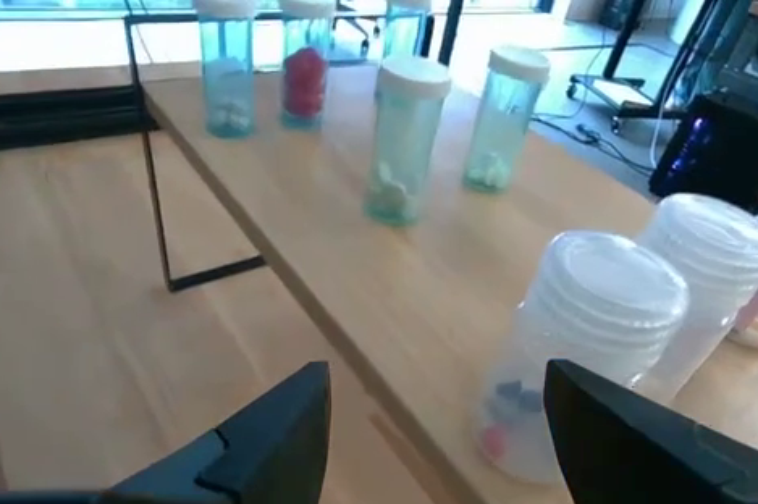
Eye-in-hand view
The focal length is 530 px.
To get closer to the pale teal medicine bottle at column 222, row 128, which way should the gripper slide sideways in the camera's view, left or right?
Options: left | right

left

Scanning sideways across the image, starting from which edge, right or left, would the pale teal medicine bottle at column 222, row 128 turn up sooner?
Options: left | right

left

